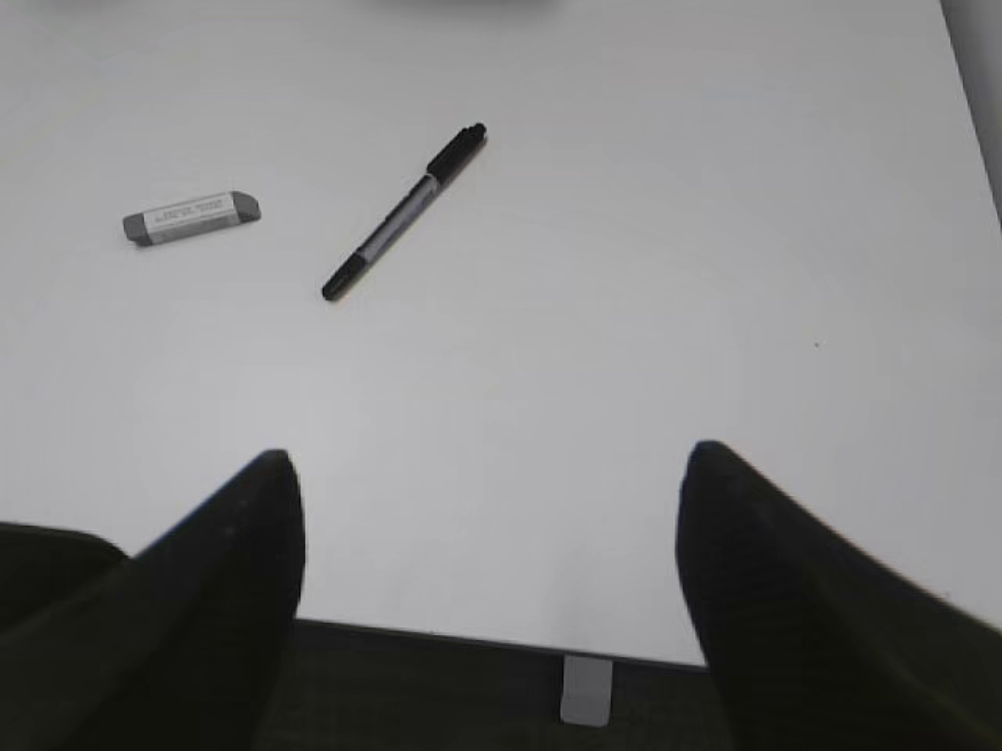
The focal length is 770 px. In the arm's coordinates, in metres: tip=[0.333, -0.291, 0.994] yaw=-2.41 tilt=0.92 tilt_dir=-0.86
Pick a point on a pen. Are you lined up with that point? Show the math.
Pen: pixel (450, 160)
Going straight down, the gripper lands at: (479, 663)
Gap right in the picture ≈ -0.014 m
Gap up in the picture ≈ 0.253 m
Picture right, in the arm's axes = (cos(yaw), sin(yaw)) = (cos(-2.41), sin(-2.41)) = (-0.744, -0.668)
Picture up, in the arm's axes = (-sin(yaw), cos(yaw)) = (0.668, -0.744)
Move = gap right × picture right + gap up × picture up = -0.014 × (-0.744, -0.668) + 0.253 × (0.668, -0.744) = (0.179, -0.179) m
New position = tip + move = (0.333, -0.291) + (0.179, -0.179) = (0.512, -0.470) m
Distance to move = √(0.179² + (-0.179)²) = 0.253 m
Lined up (within 0.02 m)? 0.253 ≥ 0.02, so no
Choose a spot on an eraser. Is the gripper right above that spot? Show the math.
Eraser: pixel (224, 210)
Going straight down, the gripper lands at: (479, 663)
Gap right in the picture ≈ -0.128 m
Gap up in the picture ≈ 0.215 m
Picture right, in the arm's axes = (cos(yaw), sin(yaw)) = (cos(-2.41), sin(-2.41)) = (-0.744, -0.668)
Picture up, in the arm's axes = (-sin(yaw), cos(yaw)) = (0.668, -0.744)
Move = gap right × picture right + gap up × picture up = -0.128 × (-0.744, -0.668) + 0.215 × (0.668, -0.744) = (0.239, -0.074) m
New position = tip + move = (0.333, -0.291) + (0.239, -0.074) = (0.572, -0.365) m
Distance to move = √(0.239² + (-0.074)²) = 0.250 m
Lined up (within 0.02 m)? 0.250 ≥ 0.02, so no
